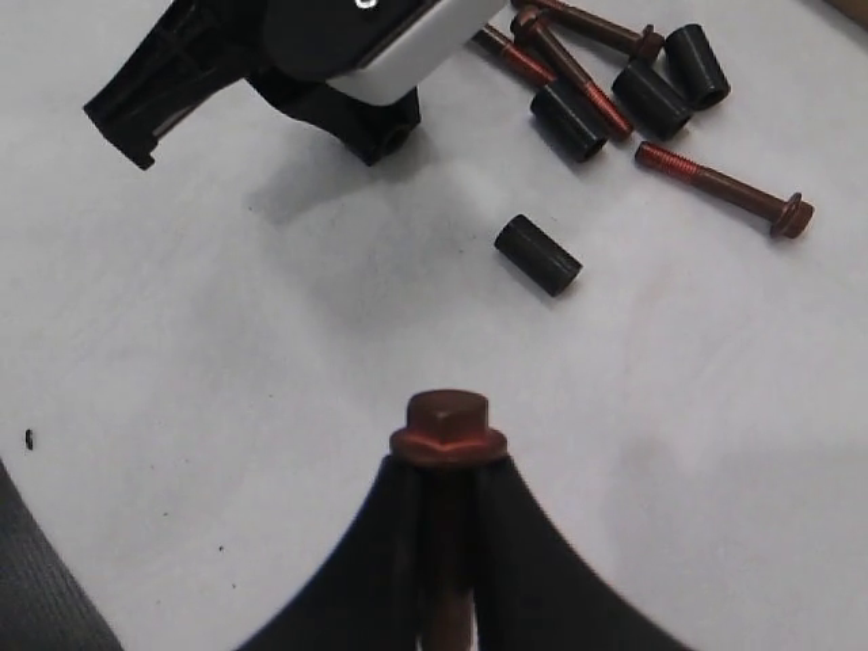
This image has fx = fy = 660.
To pass between the loose bolt @ (x=727, y=190) and the copper-coloured bolt @ (x=449, y=423) without going around either, which side of the loose bolt @ (x=727, y=190) should the fingers skim past, right or left?
left

Would the loose bolt @ (x=727, y=190) appear on the left or right if this photo were shown unmirrored?
right

When a scanner sweeps this picture from top to bottom, does it reach the copper-coloured bolt @ (x=449, y=423) later than the loose bolt @ (x=727, y=190)?
yes

